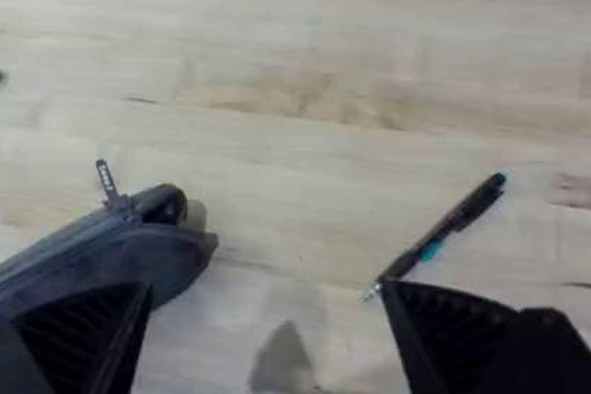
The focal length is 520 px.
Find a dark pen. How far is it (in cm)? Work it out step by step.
Location: (484, 196)
Edges: (365, 301), (505, 177)
Apparent span = sqrt((505 - 365)^2 + (301 - 177)^2) = 187 px
Actual span: about 14.3 cm
Depth = focal length * actual span / apparent span = 520 * 14.3 / 187 = 39.8 cm
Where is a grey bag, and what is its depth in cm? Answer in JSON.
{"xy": [128, 244], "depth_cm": 35.8}
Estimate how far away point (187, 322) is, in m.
0.416
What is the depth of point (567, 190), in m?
0.392
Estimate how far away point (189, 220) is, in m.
0.436
